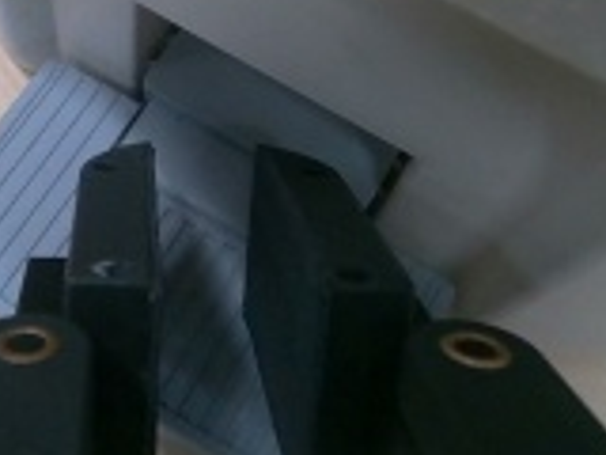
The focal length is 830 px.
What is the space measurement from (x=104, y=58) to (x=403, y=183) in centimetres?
3.8

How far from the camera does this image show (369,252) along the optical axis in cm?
7.8

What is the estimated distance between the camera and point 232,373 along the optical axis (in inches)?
3.75

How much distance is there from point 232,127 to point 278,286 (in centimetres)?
2.2

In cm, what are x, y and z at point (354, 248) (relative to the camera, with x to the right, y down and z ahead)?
(0.4, 0.2, 7.8)

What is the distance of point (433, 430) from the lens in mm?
65

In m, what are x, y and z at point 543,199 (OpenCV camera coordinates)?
(0.021, -0.003, 0.080)

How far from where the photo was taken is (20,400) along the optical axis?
59 mm

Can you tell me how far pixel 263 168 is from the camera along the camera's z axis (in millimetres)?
93

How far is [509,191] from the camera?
3.27 inches

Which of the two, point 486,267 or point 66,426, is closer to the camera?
point 66,426

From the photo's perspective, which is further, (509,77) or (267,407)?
(267,407)

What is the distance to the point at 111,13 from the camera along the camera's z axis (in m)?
0.094

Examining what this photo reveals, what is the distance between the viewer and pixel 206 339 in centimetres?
9.6

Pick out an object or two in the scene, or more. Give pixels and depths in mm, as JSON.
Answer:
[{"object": "grey ribbed pedal", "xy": [28, 187], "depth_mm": 94}]

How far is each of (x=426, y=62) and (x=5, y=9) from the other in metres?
0.056

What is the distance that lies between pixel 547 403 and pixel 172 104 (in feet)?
0.176
